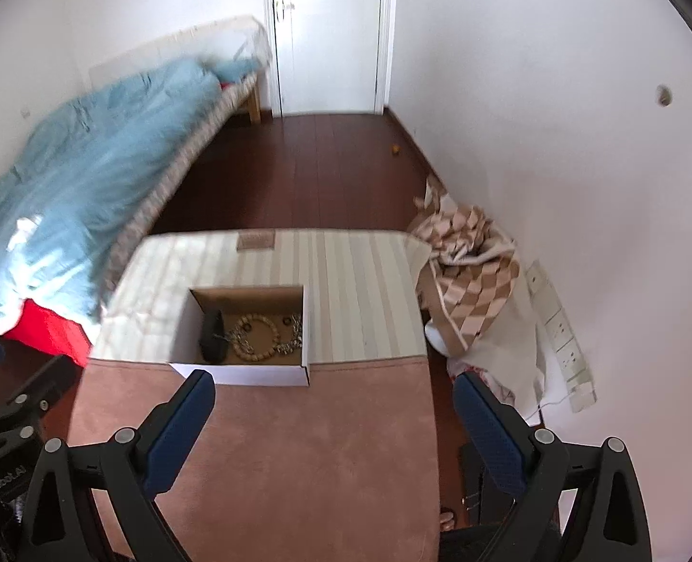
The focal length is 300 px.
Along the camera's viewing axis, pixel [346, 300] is 18.6 in out.
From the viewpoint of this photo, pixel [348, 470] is 12.1 in away.
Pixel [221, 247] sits 21.2 in from the camera.
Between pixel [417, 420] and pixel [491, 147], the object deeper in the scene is pixel [491, 147].
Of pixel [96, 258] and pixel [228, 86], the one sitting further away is pixel [228, 86].
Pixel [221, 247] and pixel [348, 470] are 17.7 in apart.
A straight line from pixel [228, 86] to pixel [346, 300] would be 62.5 in long.
